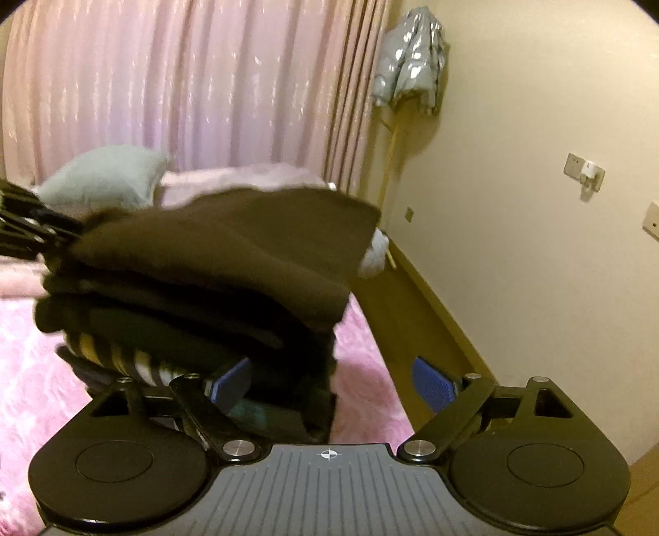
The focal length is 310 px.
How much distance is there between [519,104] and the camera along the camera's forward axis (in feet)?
3.24

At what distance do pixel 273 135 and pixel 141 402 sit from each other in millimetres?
1795

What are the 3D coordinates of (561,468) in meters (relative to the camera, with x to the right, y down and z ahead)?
(0.048, 0.038, 0.043)

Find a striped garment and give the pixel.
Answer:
(120,359)

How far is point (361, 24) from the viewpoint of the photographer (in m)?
1.24

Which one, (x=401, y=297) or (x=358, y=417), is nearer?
(x=358, y=417)

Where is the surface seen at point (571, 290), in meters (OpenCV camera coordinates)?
(0.833, 0.015, 0.843)

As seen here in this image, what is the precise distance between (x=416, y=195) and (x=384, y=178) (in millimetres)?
244

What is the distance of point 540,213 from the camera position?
0.96m

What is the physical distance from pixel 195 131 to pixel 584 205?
1.88 m

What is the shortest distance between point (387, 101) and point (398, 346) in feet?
4.16

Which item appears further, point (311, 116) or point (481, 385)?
point (311, 116)

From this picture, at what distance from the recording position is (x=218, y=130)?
149.5 centimetres

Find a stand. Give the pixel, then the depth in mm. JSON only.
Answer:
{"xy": [391, 159], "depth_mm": 1769}

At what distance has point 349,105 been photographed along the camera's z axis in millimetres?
1528

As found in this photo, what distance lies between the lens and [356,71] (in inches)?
55.25

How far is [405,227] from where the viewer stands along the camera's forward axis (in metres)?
1.89

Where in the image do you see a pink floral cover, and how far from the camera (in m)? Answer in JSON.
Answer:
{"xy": [363, 363], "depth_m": 0.551}

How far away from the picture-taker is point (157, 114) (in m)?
1.32
